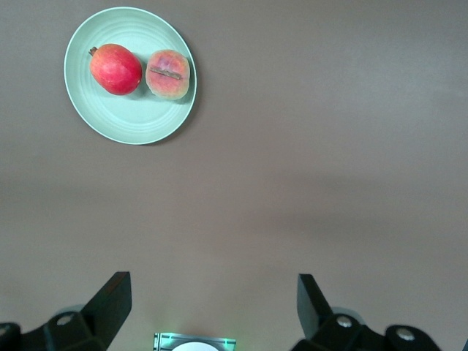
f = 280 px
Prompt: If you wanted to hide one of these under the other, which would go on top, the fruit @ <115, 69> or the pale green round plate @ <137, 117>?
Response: The pale green round plate

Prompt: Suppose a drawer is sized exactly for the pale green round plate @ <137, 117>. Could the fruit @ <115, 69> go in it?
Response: Yes

